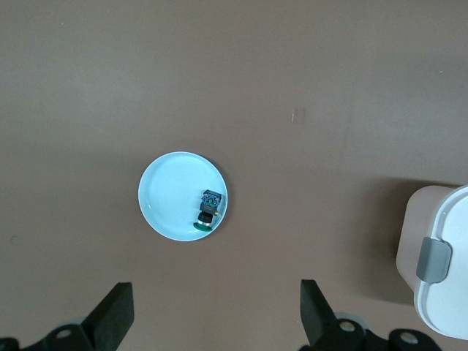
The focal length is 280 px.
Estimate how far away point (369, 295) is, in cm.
58.3
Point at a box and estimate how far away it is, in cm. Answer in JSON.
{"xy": [445, 270], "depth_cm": 41.8}
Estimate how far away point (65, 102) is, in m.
0.587
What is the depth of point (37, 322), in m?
0.677
